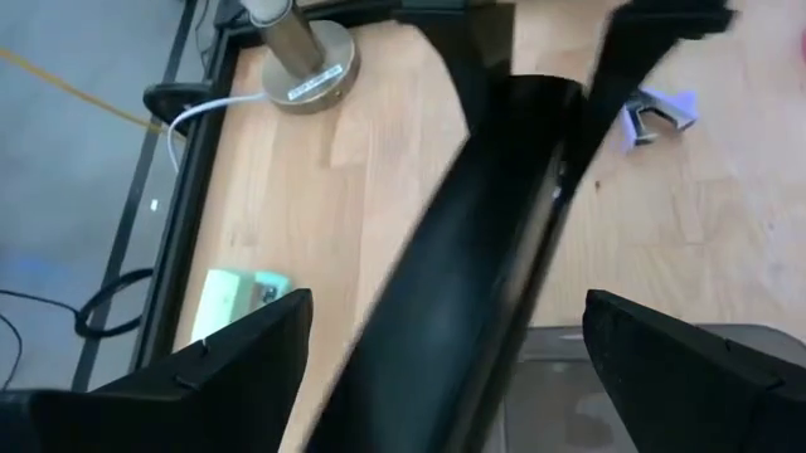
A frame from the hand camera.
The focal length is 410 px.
> For a person standing opposite the camera and facing it, which side of the stapler located at [505, 215] is the metal post located at [299, 50] on from their point of view, right or left?
right
> Sorting objects by depth in ascending order, with depth measured from the camera, which comes first, the stapler located at [505, 215] or the metal post located at [299, 50]?
the stapler
> After a horizontal flip of the image, would the metal post located at [299, 50] sit on the left side of the stapler located at [505, 215]?
no
> If a horizontal line sweeps up the photo from its bottom edge, which would it touch first, the stapler located at [505, 215] or the metal post located at [299, 50]?
the stapler
> If a second camera were placed far out along the first camera's view direction, facing back at it, which object would it see as more distant, the metal post located at [299, 50] or the stapler located at [505, 215]?
the stapler
